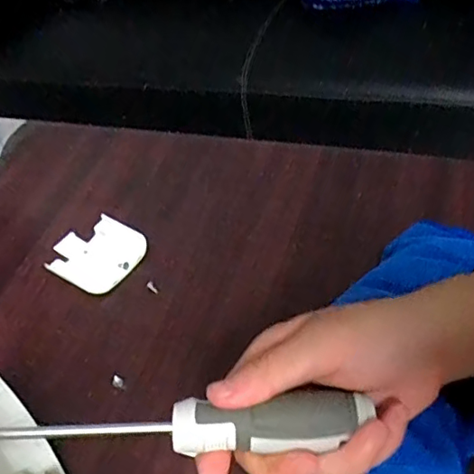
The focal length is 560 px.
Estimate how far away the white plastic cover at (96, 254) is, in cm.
50.2
